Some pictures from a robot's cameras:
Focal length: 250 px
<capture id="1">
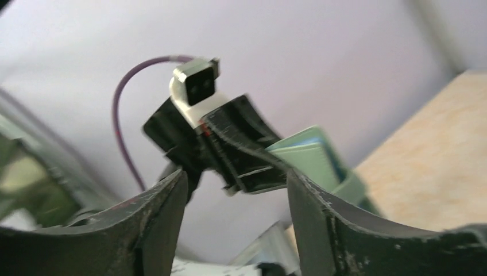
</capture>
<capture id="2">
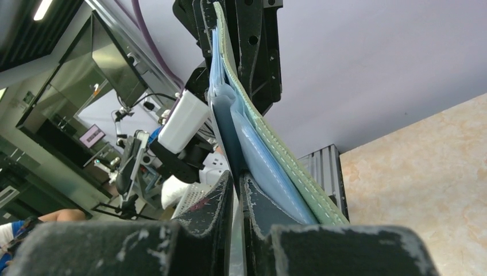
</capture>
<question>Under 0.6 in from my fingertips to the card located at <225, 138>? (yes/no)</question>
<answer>No</answer>
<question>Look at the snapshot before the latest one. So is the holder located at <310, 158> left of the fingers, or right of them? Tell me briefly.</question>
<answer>Right, I think.</answer>
